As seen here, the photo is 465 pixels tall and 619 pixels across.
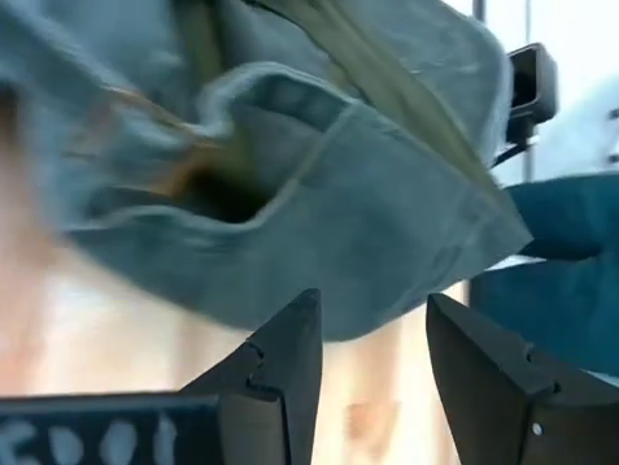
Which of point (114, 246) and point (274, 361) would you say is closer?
point (274, 361)

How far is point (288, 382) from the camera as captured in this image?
0.064 meters

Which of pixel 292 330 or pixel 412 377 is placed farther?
pixel 412 377

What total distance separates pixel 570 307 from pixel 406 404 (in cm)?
76.0

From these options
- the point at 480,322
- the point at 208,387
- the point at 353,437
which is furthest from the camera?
the point at 353,437

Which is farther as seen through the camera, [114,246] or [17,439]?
[114,246]

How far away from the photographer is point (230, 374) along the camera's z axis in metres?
0.065

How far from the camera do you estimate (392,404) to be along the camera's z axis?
0.225 metres

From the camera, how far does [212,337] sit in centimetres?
17.4

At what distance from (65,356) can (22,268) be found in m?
0.032

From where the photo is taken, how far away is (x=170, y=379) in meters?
0.164

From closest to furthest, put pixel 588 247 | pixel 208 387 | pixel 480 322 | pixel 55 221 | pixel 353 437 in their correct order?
pixel 208 387 → pixel 480 322 → pixel 55 221 → pixel 353 437 → pixel 588 247

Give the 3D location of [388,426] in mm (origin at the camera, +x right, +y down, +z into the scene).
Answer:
(43, 105, 222)

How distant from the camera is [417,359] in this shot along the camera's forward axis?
23.9 centimetres

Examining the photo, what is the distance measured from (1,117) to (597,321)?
0.941 meters

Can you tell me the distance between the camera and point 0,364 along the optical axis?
13.7cm

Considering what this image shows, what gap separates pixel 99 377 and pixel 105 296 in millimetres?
28

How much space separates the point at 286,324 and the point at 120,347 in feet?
0.322

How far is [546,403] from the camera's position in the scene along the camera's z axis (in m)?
0.054

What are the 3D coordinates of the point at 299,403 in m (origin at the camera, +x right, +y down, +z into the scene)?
(-0.002, 0.030, 0.073)

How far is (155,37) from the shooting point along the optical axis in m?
0.164

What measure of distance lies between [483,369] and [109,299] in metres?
0.132

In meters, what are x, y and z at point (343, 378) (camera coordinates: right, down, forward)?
(0.017, 0.073, 0.209)
